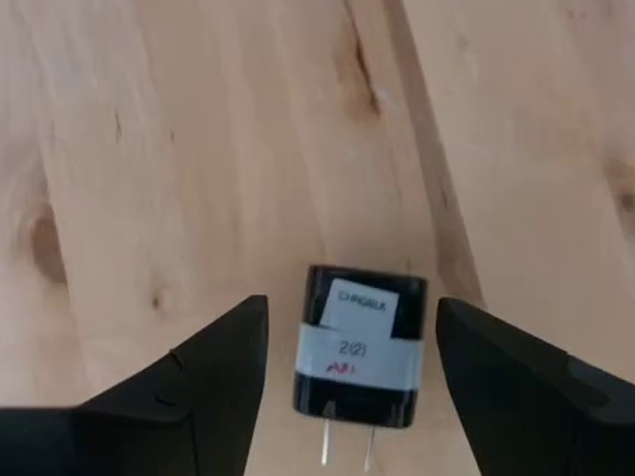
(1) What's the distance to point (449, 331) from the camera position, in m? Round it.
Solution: 0.10 metres
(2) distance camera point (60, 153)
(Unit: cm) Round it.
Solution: 15 centimetres
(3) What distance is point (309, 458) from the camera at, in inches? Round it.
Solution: 6 inches
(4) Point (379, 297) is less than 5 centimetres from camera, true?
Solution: no
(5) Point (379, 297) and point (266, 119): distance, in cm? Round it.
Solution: 7 centimetres
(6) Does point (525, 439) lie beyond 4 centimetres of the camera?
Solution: yes
